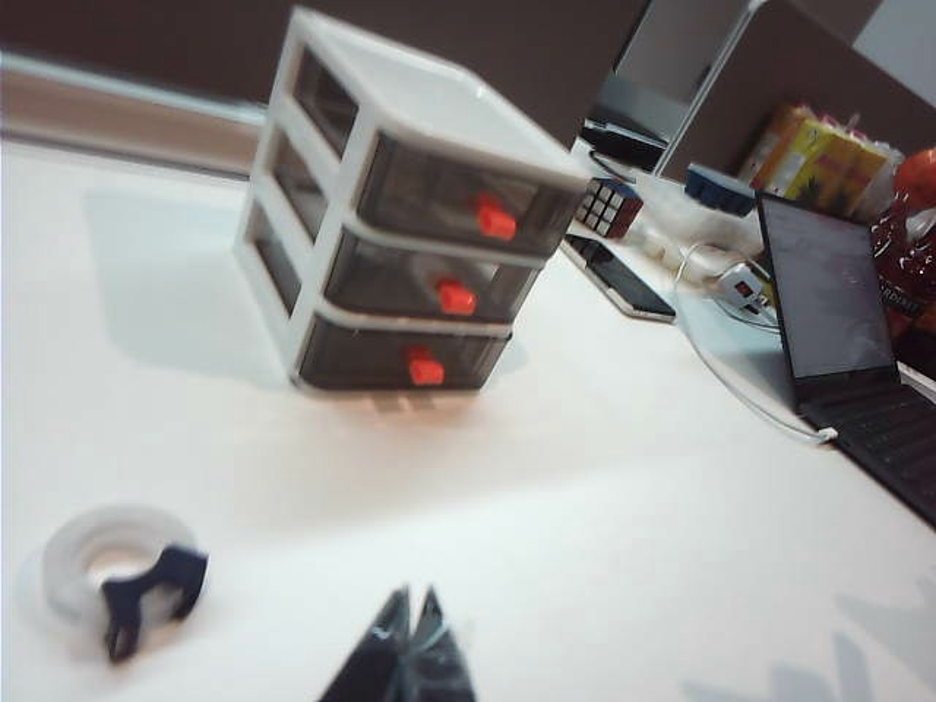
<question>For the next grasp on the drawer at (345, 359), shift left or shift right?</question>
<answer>Left.</answer>
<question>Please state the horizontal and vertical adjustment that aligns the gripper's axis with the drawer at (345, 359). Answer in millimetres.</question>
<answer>Left: 69 millimetres; down: 103 millimetres.</answer>
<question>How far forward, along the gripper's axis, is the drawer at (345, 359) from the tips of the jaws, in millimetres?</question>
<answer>Around 257 millimetres.</answer>
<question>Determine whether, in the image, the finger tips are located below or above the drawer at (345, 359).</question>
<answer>Below.</answer>
